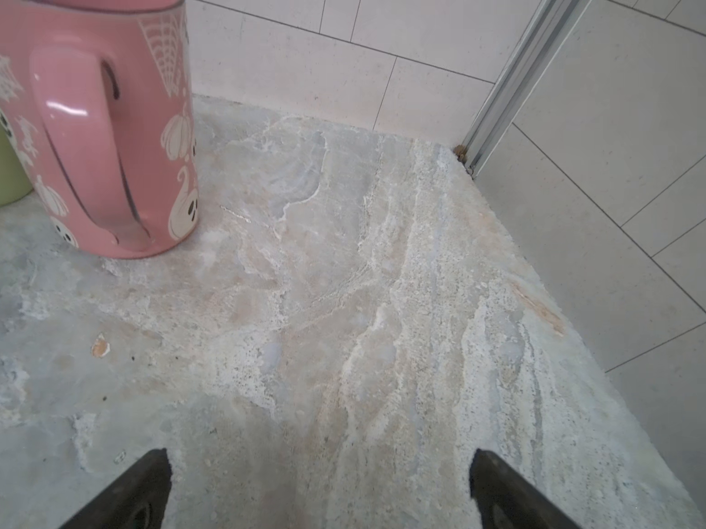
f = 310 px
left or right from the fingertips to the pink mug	left
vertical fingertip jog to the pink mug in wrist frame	10.5 cm up
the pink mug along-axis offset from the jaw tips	6.0 cm
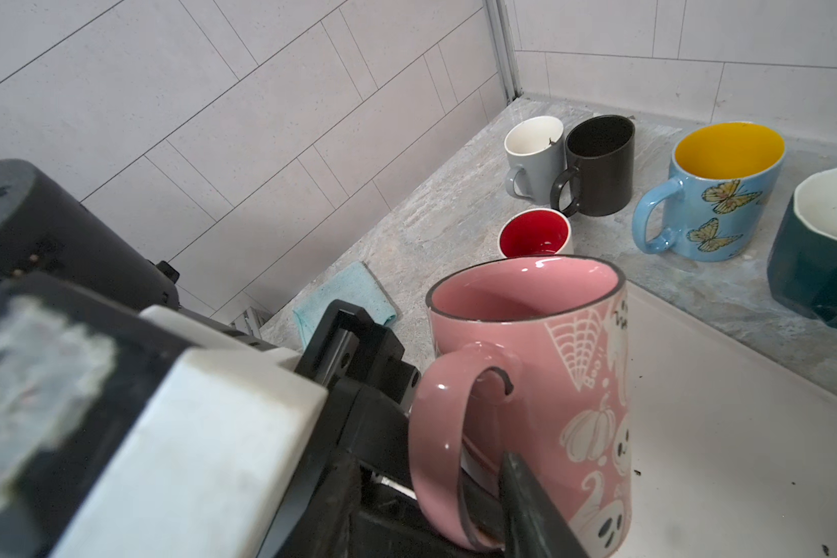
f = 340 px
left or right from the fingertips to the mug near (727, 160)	right
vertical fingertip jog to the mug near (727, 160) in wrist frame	3.0 cm up
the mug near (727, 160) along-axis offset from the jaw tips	30.8 cm
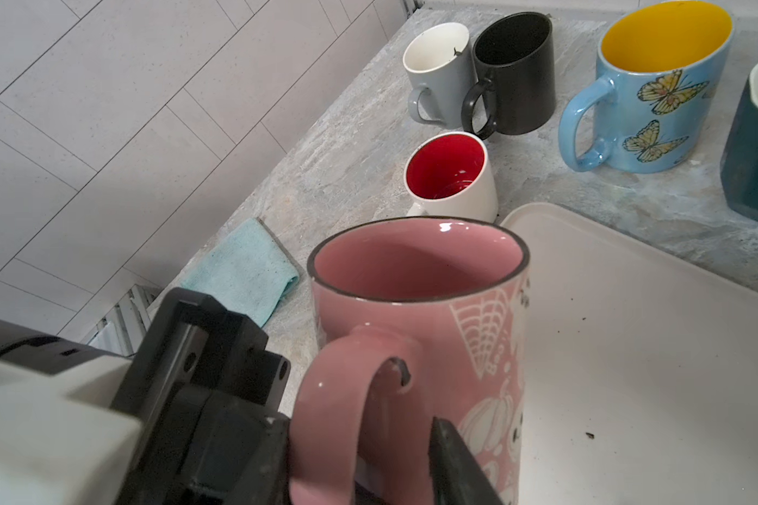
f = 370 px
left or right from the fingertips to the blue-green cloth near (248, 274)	left
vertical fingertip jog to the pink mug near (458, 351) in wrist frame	1.3 cm up
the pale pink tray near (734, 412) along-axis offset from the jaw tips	10.6 cm
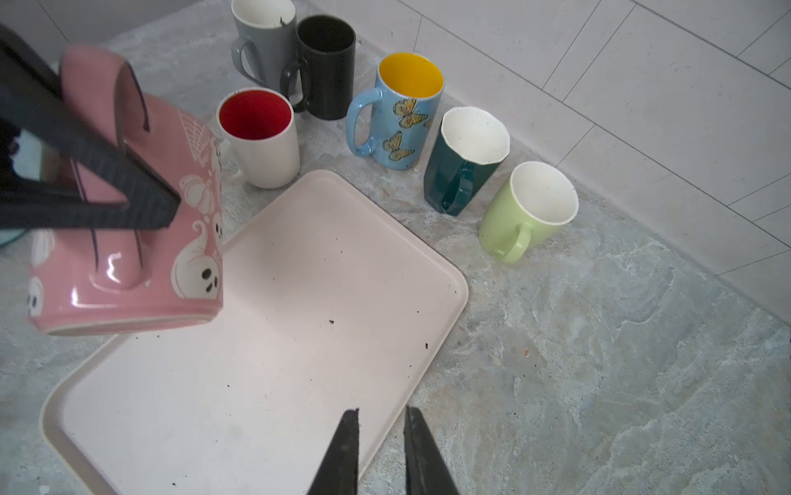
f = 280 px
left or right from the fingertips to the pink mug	left
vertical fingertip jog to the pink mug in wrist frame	2.7 cm up
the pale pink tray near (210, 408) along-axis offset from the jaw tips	12.7 cm
